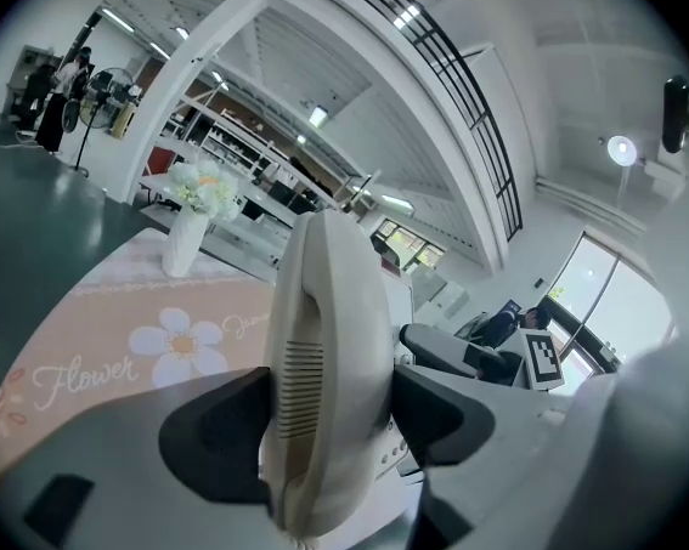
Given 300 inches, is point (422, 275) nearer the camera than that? Yes
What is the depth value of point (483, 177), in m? Looks like 1.889 metres.
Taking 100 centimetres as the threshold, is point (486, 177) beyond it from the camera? Yes
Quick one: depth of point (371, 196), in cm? I'd say 514.5 centimetres.
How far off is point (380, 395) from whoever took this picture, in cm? I'd say 7.7 centimetres.
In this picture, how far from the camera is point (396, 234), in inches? Its depth is about 218.5 inches.
